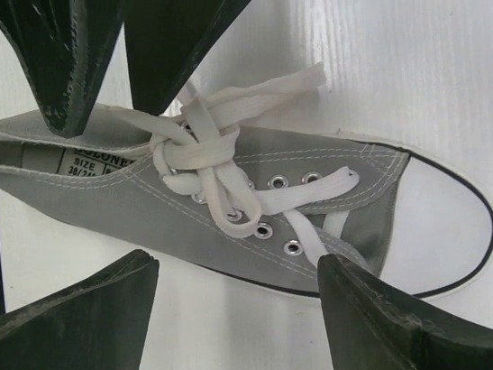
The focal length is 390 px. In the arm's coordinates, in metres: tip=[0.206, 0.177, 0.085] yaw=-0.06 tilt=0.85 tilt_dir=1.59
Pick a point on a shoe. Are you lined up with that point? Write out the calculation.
Shoe: at (245, 198)
Spot straight below the gripper: (242, 251)
Gap right in the image ≈ 0.004 m
Gap up in the image ≈ 0.024 m
Image right, in the arm's axes = (cos(yaw), sin(yaw)) = (cos(-0.06), sin(-0.06)) = (0.998, -0.060)
Image up, in the arm's axes = (-sin(yaw), cos(yaw)) = (0.060, 0.998)
Move = gap right × image right + gap up × image up = 0.004 × (0.998, -0.060) + 0.024 × (0.060, 0.998) = (0.005, 0.024) m
Target = tip + move = (0.206, 0.177) + (0.005, 0.024) = (0.211, 0.201) m
Length of the move = √(0.005² + 0.024²) = 0.025 m
Lined up (within 0.02 m)? 0.025 ≥ 0.02, so no
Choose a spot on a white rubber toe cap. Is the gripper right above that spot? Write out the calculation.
White rubber toe cap: at (442, 223)
Spot straight below the gripper: (242, 251)
Gap right in the image ≈ 0.090 m
Gap up in the image ≈ 0.014 m
Image right, in the arm's axes = (cos(yaw), sin(yaw)) = (cos(-0.06), sin(-0.06)) = (0.998, -0.060)
Image up, in the arm's axes = (-sin(yaw), cos(yaw)) = (0.060, 0.998)
Move = gap right × image right + gap up × image up = 0.090 × (0.998, -0.060) + 0.014 × (0.060, 0.998) = (0.091, 0.009) m
Target = tip + move = (0.206, 0.177) + (0.091, 0.009) = (0.297, 0.186) m
Length of the move = √(0.091² + 0.009²) = 0.091 m
Lined up (within 0.02 m)? 0.091 ≥ 0.02, so no
